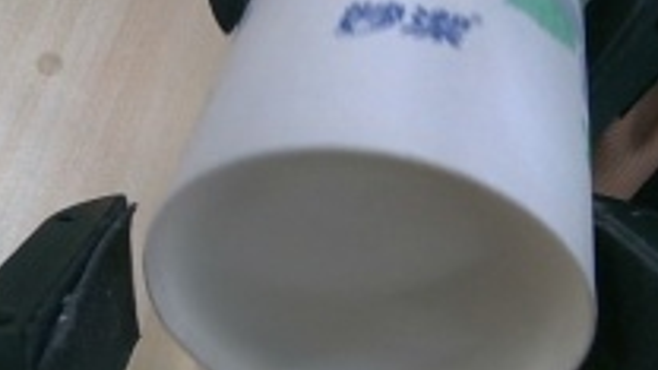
(1) When you look at this picture and think about how far things are from the camera, which would you say is nearer, the surface at (x=23, y=64) or the surface at (x=476, y=80)? Reply in plain English.
Solution: Looks like the surface at (x=476, y=80).
(2) Less than 20 cm from the camera: is that where the floral paper cup near (x=387, y=181) is? (yes/no)
Solution: Yes.
(3) Tell me the distance from the viewpoint to the surface at (x=251, y=241). In cm, please. A rough figure will do. Reply in plain English.
Solution: It's about 8 cm away.
(4) Does the surface at (x=11, y=42) lie beyond 30 cm of the camera? (yes/no)
Solution: No.
(5) dist the floral paper cup near (x=387, y=181) to the surface at (x=23, y=64) (cm)? A rough figure will do. Reply in plain English.
Solution: Approximately 13 cm.
